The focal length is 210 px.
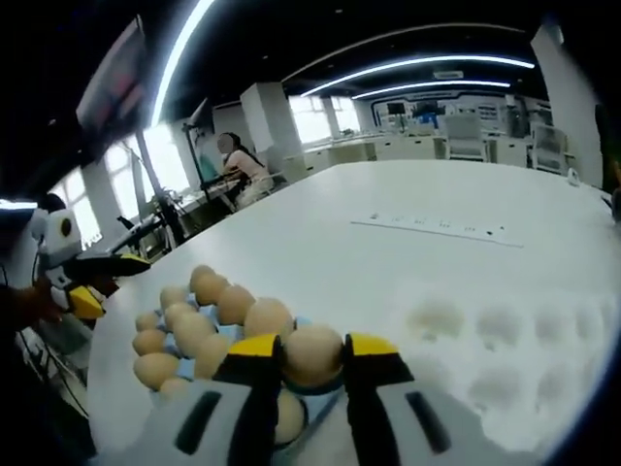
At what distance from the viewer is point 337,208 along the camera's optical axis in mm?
434

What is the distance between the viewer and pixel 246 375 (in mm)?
61

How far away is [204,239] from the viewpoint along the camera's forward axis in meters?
0.505

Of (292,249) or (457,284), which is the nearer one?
(457,284)

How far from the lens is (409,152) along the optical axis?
2.019 meters

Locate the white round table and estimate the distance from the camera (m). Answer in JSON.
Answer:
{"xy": [389, 262], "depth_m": 0.227}

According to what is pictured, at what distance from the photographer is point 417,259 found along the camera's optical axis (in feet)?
0.711

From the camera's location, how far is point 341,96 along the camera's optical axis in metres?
5.400

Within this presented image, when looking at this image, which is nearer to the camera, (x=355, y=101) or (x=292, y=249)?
(x=292, y=249)

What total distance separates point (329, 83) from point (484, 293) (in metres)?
5.708

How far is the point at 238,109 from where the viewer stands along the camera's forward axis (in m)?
3.911

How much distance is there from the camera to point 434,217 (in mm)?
289

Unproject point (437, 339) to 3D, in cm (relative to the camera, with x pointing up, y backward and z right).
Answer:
(-7.7, -12.3, 9.6)

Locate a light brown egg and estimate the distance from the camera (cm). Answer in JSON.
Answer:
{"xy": [312, 352], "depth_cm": 8.9}

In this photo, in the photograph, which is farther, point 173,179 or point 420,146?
point 173,179

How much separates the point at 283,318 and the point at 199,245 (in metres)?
0.435

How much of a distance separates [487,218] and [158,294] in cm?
59.0

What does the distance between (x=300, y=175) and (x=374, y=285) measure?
3.678 m

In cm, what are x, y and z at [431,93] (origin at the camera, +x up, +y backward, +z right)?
(459.3, -434.6, 370.3)

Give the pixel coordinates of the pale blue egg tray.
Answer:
(303, 390)
